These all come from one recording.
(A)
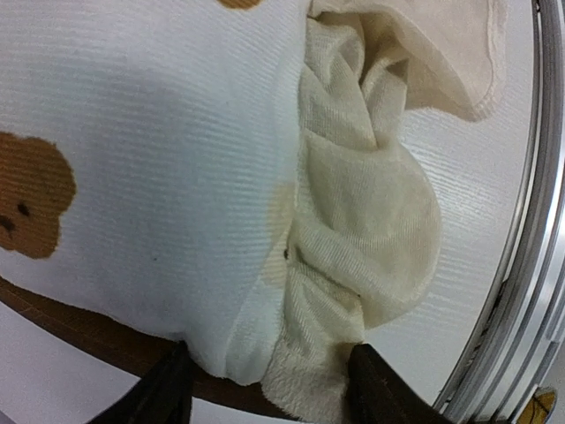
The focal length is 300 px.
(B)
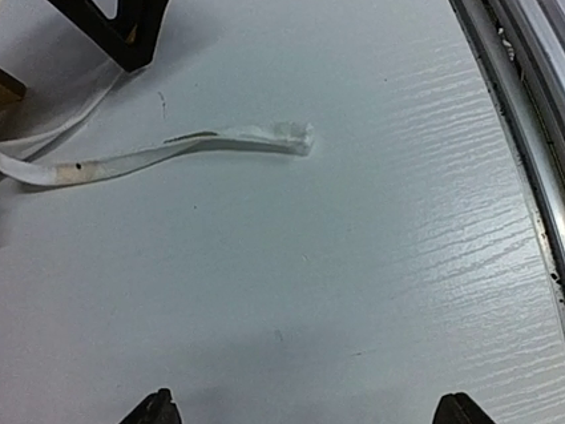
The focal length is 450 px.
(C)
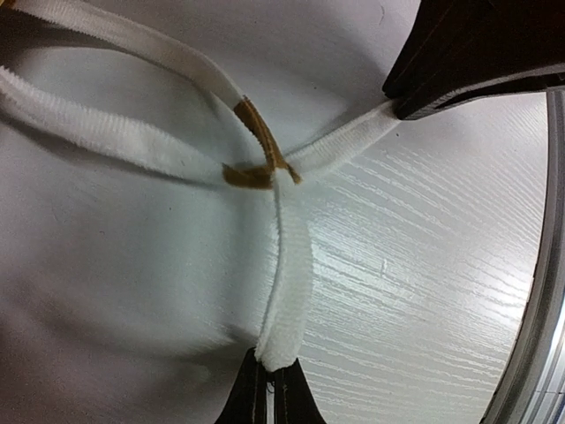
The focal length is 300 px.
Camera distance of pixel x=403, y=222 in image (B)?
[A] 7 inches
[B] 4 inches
[A] 7 inches
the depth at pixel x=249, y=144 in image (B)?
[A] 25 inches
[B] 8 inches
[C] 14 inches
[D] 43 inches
[B] 8 inches
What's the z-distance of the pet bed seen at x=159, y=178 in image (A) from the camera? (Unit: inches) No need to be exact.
2 inches
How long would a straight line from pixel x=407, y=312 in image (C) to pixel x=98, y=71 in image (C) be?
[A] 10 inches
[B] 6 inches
[B] 6 inches
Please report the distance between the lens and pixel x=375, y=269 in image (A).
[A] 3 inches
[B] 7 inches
[A] 3 inches
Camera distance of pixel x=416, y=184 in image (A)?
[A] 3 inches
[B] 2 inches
[A] 3 inches
